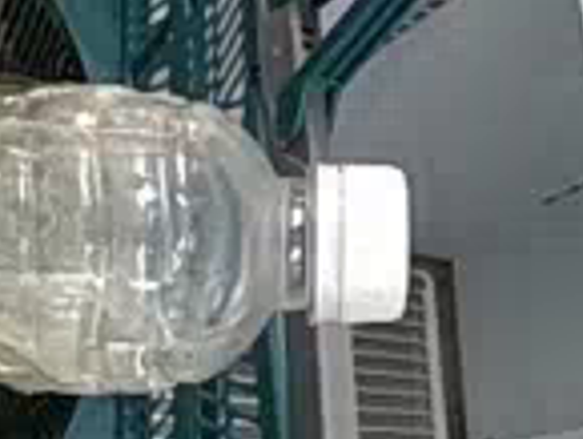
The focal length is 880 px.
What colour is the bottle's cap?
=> The cap is white.
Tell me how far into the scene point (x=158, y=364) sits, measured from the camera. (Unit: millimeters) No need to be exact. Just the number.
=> 157
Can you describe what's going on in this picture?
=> A clear plastic bottle lies sideways across the view, with its capped end pointing right. Behind it are teal structures with slatted or mesh-like patterns, a plain grey surface and a slatted panel. The image is rather blurry.
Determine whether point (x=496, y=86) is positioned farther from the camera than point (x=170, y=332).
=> Yes
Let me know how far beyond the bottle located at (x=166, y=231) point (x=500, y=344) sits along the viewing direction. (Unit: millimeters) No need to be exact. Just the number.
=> 662
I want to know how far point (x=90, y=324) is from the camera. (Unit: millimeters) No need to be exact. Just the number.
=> 151
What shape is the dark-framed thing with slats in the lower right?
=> It looks roughly rectangular, with rounded corners on its inner slatted part.
